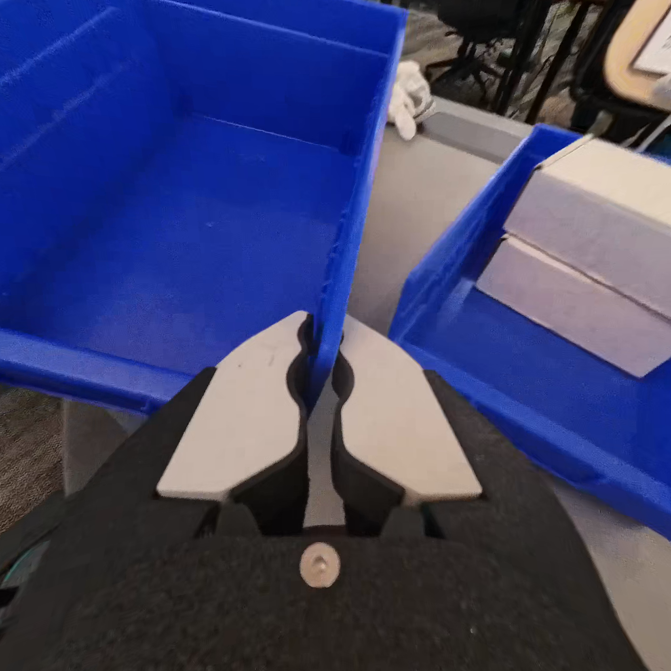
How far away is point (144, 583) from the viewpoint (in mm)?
45

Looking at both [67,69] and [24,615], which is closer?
[24,615]

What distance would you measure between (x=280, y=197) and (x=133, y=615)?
0.893 ft

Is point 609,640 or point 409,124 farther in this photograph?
point 409,124

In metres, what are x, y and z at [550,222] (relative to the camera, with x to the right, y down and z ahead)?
(0.171, -0.089, 0.267)

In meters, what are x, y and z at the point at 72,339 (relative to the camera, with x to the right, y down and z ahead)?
(-0.155, 0.003, 0.185)

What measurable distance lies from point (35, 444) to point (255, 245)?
3.330ft

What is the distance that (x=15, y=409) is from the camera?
886 millimetres

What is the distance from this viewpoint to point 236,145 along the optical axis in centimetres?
29.2

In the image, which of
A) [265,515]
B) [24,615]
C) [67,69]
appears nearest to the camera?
[24,615]

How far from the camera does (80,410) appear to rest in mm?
227

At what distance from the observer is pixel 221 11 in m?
0.244

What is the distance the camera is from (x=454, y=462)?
0.227 ft

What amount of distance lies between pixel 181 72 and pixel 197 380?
314 mm

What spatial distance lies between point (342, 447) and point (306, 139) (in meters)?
0.315

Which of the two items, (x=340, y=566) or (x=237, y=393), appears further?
(x=237, y=393)

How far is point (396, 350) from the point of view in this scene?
10.3 centimetres

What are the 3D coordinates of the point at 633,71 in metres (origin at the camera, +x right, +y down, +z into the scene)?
(0.317, -0.280, 0.364)

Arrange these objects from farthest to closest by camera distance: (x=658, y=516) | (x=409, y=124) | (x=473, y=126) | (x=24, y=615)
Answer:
1. (x=473, y=126)
2. (x=409, y=124)
3. (x=658, y=516)
4. (x=24, y=615)

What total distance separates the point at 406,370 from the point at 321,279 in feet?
0.492

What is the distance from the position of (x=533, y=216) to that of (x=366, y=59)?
0.591ft

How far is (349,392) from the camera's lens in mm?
92

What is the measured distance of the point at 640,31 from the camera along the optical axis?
13.98 inches
